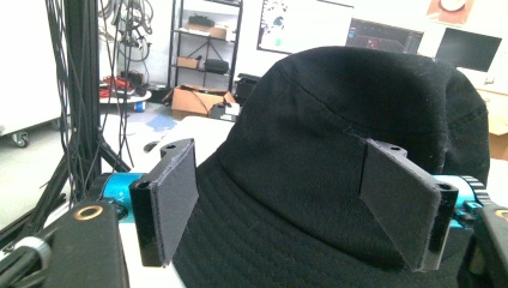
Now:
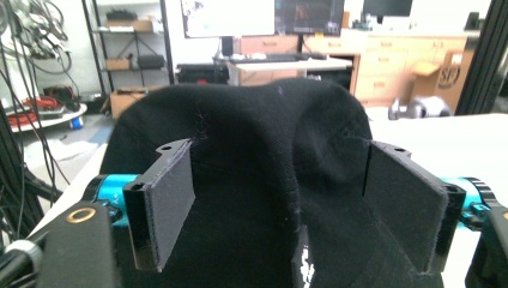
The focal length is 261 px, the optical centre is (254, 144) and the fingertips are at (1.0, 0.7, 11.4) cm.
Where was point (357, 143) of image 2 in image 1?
[473, 133]
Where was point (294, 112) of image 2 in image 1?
[445, 76]
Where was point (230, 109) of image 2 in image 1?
[388, 66]
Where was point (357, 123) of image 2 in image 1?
[478, 114]
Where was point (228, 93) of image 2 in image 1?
[386, 54]
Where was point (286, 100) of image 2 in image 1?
[440, 66]
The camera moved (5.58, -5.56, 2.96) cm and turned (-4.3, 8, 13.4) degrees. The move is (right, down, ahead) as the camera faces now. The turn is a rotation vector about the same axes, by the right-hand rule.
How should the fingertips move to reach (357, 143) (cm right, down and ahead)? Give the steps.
Match in image 1: (473, 133)
Lens distortion: small
Corrected for the turn = (473, 133) rotated by (4.3, -8, -13.4) degrees = (410, 73)
Shift in y = 73 - 143 = -70 px
Pixels from centre = 73 - 144 = -71 px
Depth = (focal length * move down - pixels from centre * move ahead) / shift = (261 * (-5.56) - (-71) * 2.96) / (-70) = (-1451.16 - (-210.16)) / (-70) = -1241 / (-70) = 17.7 cm
Right of the camera = (x - centre x) * depth / focal length = (357 - 254) * 17.7 / 261 = 7.0 cm
Down from the camera = (y - centre y) * depth / focal length = (143 - 144) * 17.7 / 261 = -0.1 cm
Offset = (right, down, depth) - fingertips = (7.0, -0.1, 17.7) - (1.0, 0.7, 11.4) = (6.0, -0.8, 6.3) cm
Would the fingertips close on that exact spot? no
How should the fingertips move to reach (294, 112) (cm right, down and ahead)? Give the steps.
Match in image 1: (445, 76)
Lens distortion: small
Corrected for the turn = (445, 76) rotated by (4.3, -8, -13.4) degrees = (377, 25)
Shift in y = 25 - 112 = -87 px
Pixels from centre = 25 - 144 = -119 px
Depth = (focal length * move down - pixels from centre * move ahead) / shift = (261 * (-5.56) - (-119) * 2.96) / (-87) = (-1451.16 - (-352.24)) / (-87) = -1098.92 / (-87) = 12.6 cm
Right of the camera = (x - centre x) * depth / focal length = (294 - 254) * 12.6 / 261 = 1.9 cm
Down from the camera = (y - centre y) * depth / focal length = (112 - 144) * 12.6 / 261 = -1.5 cm
Offset = (right, down, depth) - fingertips = (1.9, -1.5, 12.6) - (1.0, 0.7, 11.4) = (0.9, -2.2, 1.2) cm
Would the fingertips close on that exact spot? no
